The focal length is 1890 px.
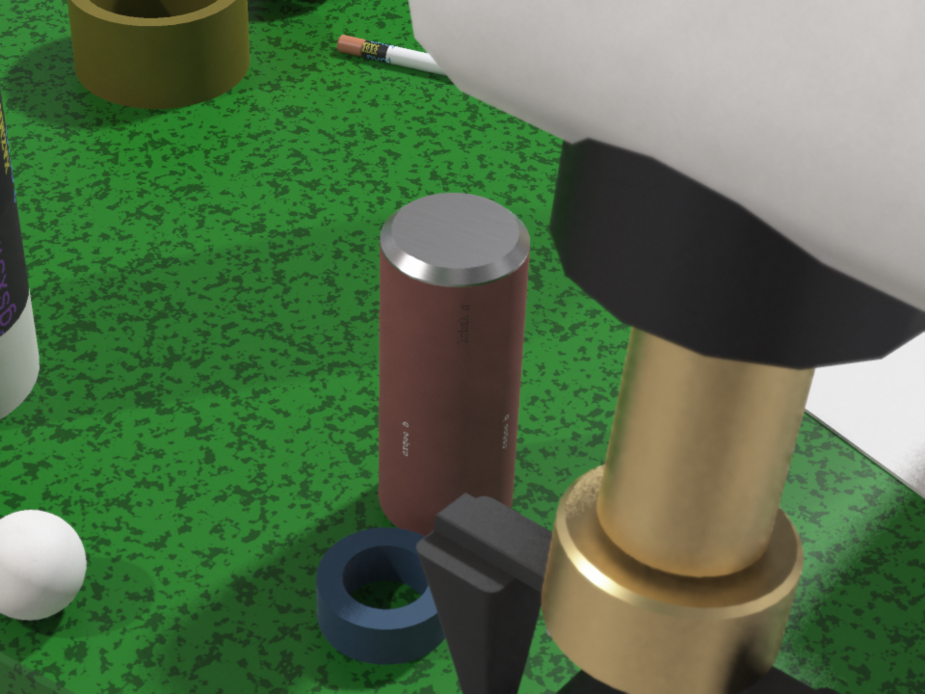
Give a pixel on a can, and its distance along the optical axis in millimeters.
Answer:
(449,355), 667 millimeters

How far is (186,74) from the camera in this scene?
954 mm

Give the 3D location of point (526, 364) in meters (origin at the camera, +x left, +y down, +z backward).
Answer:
(-0.028, 0.008, -0.817)

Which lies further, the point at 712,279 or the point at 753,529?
the point at 753,529

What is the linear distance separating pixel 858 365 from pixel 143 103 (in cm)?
38.5

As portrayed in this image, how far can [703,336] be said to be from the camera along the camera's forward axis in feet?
1.189

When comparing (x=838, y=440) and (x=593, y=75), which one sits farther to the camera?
(x=838, y=440)

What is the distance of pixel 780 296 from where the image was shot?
355 mm

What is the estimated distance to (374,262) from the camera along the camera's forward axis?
87.0 cm

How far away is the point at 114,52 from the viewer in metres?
0.945

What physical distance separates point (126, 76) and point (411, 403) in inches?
13.51

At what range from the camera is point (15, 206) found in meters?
0.750

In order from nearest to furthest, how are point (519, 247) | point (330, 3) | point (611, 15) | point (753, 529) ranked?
point (611, 15) → point (753, 529) → point (519, 247) → point (330, 3)

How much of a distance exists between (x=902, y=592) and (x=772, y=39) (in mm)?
450

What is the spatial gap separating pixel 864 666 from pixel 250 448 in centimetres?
25.8

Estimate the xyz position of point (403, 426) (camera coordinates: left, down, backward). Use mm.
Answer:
(22, 29, -697)

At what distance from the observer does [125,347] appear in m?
0.817

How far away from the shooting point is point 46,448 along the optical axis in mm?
767
